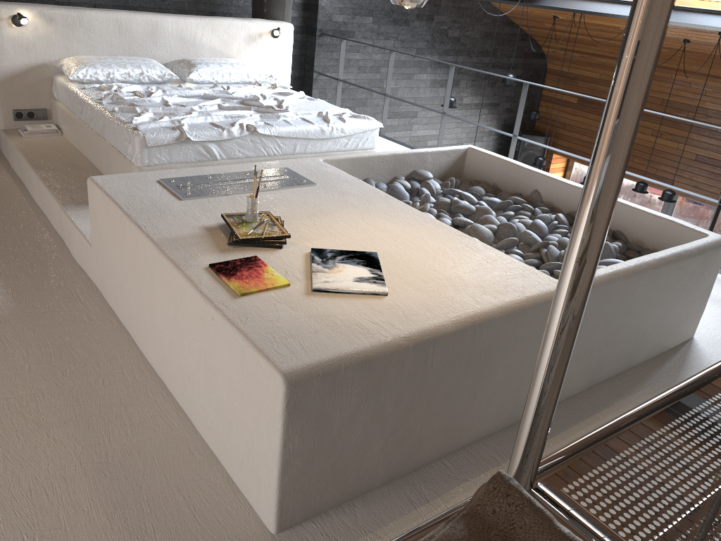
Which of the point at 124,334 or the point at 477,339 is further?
the point at 124,334

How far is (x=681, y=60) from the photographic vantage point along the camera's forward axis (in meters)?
8.11

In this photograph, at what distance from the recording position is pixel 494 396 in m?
2.34

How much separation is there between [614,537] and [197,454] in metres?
1.92

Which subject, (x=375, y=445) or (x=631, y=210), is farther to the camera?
(x=631, y=210)

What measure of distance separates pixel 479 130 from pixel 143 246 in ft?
27.6

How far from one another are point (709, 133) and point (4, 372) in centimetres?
902

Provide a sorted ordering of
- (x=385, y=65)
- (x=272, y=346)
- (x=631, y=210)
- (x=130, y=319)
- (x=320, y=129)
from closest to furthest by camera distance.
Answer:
(x=272, y=346) → (x=130, y=319) → (x=631, y=210) → (x=320, y=129) → (x=385, y=65)

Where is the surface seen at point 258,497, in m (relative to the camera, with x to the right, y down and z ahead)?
(-0.31, 0.71, 1.93)

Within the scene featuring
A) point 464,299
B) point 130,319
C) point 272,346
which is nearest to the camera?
point 272,346

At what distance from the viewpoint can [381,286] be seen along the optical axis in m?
2.18

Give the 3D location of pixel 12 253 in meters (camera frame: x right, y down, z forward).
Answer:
(-1.90, -0.08, 3.41)

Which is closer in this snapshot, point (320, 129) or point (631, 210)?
point (631, 210)

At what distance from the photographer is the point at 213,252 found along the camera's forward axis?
2.32 meters

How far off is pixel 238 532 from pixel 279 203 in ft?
4.85

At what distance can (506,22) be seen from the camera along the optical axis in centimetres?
949

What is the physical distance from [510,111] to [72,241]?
8.39 m

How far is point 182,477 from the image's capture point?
207 centimetres

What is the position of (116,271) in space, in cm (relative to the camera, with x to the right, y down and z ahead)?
(-110, 1, 281)

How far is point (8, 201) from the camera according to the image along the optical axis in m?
4.08

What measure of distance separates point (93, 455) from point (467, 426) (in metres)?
1.32

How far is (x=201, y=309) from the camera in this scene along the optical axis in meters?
2.03

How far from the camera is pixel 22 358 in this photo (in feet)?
8.43
